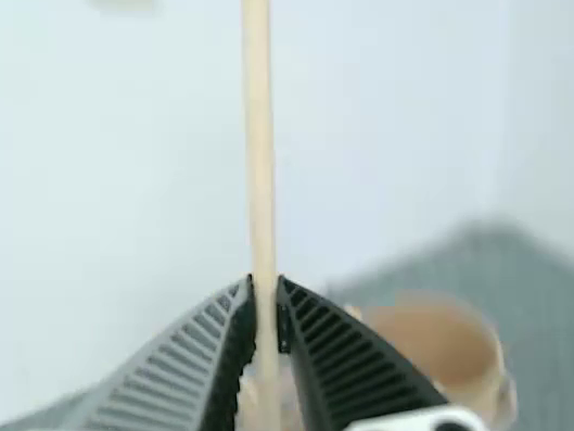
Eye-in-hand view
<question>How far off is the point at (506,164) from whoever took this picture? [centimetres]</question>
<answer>74.7</answer>
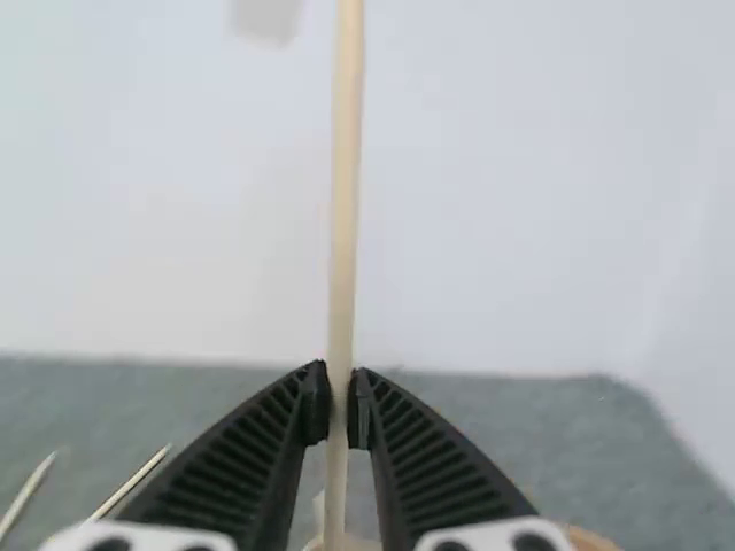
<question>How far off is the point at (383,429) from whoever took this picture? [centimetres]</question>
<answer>10.3</answer>
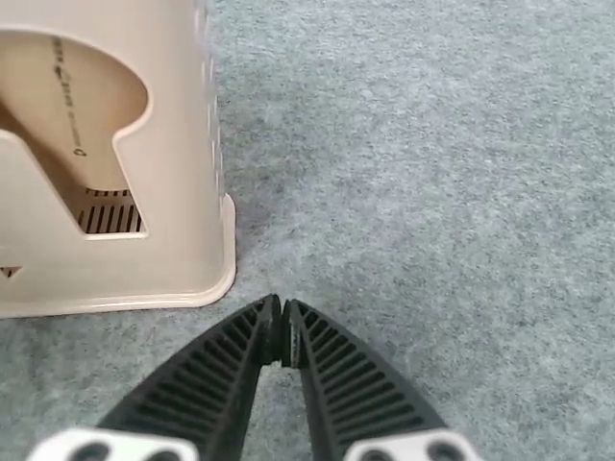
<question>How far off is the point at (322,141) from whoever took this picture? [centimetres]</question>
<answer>24.7</answer>
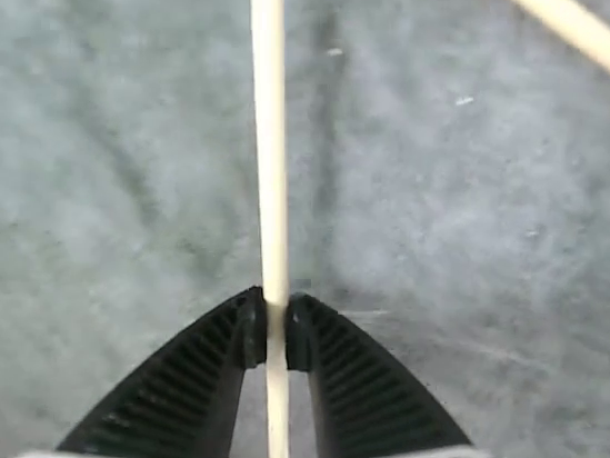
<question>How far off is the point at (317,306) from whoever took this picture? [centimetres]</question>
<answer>12.2</answer>
